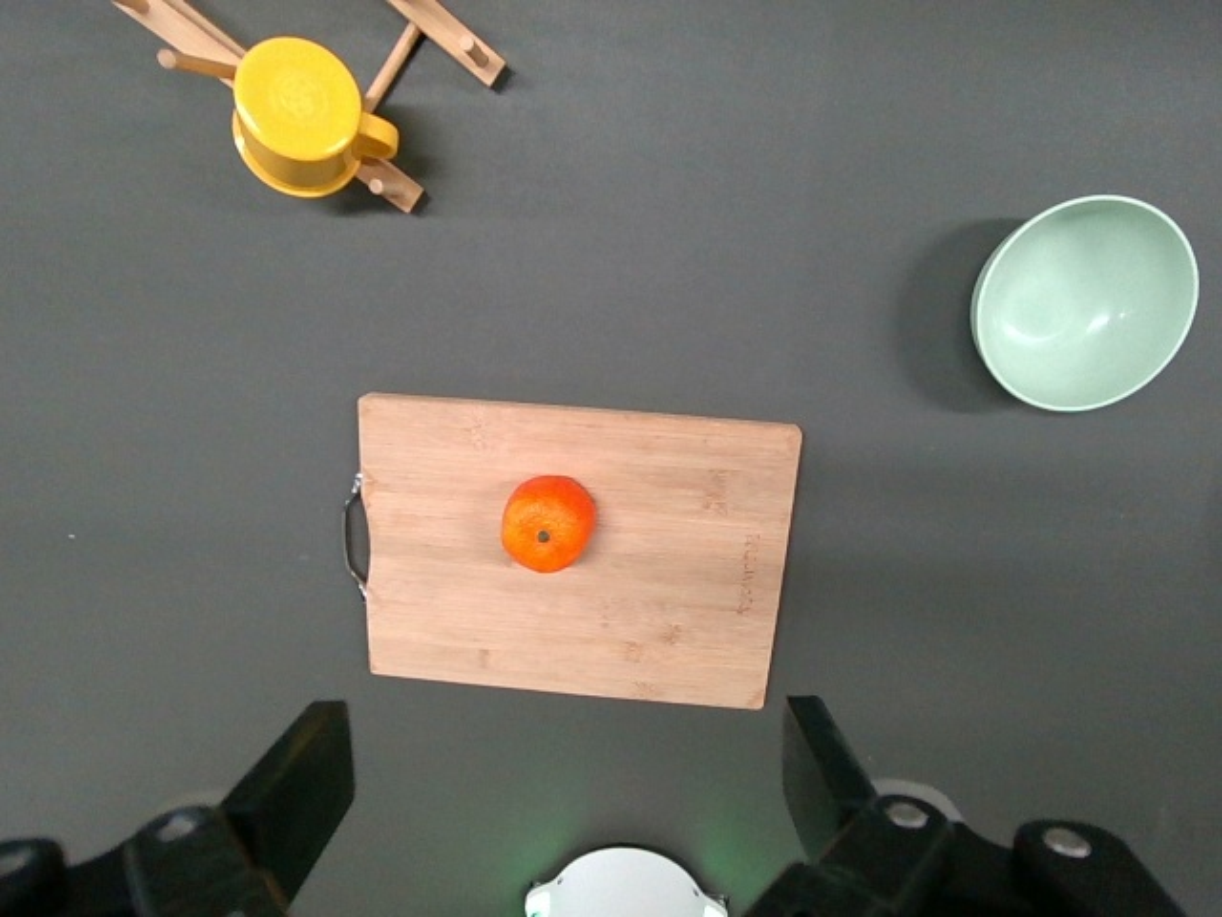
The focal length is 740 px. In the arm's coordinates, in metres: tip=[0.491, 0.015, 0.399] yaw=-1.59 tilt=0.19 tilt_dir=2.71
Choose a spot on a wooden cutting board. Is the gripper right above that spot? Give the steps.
Wooden cutting board: pixel (663, 612)
Where the gripper would land: (642, 412)
Gap right in the image ≈ 0.015 m
Gap up in the image ≈ -0.161 m
Image right, in the arm's axes = (cos(yaw), sin(yaw)) = (cos(-1.59), sin(-1.59)) = (-0.019, -1.000)
Image up, in the arm's axes = (-sin(yaw), cos(yaw)) = (1.000, -0.019)
Move = gap right × image right + gap up × image up = 0.015 × (-0.019, -1.000) + (-0.161) × (1.000, -0.019) = (-0.161, -0.012) m
New position = tip + move = (0.491, 0.015) + (-0.161, -0.012) = (0.330, 0.003) m
Distance to move = √((-0.161)² + (-0.012)²) = 0.161 m
Lined up (within 0.02 m)? 0.161 ≥ 0.02, so no
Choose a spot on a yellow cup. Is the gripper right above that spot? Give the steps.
Yellow cup: pixel (302, 128)
Where the gripper would land: (642, 412)
Gap right in the image ≈ -0.187 m
Gap up in the image ≈ 0.182 m
Image right, in the arm's axes = (cos(yaw), sin(yaw)) = (cos(-1.59), sin(-1.59)) = (-0.019, -1.000)
Image up, in the arm's axes = (-sin(yaw), cos(yaw)) = (1.000, -0.019)
Move = gap right × image right + gap up × image up = -0.187 × (-0.019, -1.000) + 0.182 × (1.000, -0.019) = (0.186, 0.184) m
New position = tip + move = (0.491, 0.015) + (0.186, 0.184) = (0.677, 0.199) m
Distance to move = √(0.186² + 0.184²) = 0.262 m
Lined up (within 0.02 m)? 0.262 ≥ 0.02, so no
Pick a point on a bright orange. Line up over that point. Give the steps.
Bright orange: pixel (548, 516)
Where the gripper would land: (642, 412)
Gap right in the image ≈ -0.064 m
Gap up in the image ≈ -0.063 m
Image right, in the arm's axes = (cos(yaw), sin(yaw)) = (cos(-1.59), sin(-1.59)) = (-0.019, -1.000)
Image up, in the arm's axes = (-sin(yaw), cos(yaw)) = (1.000, -0.019)
Move = gap right × image right + gap up × image up = -0.064 × (-0.019, -1.000) + (-0.063) × (1.000, -0.019) = (-0.062, 0.065) m
New position = tip + move = (0.491, 0.015) + (-0.062, 0.065) = (0.429, 0.080) m
Distance to move = √((-0.062)² + 0.065²) = 0.090 m
Already lined up (within 0.02 m)? 0.090 ≥ 0.02, so no
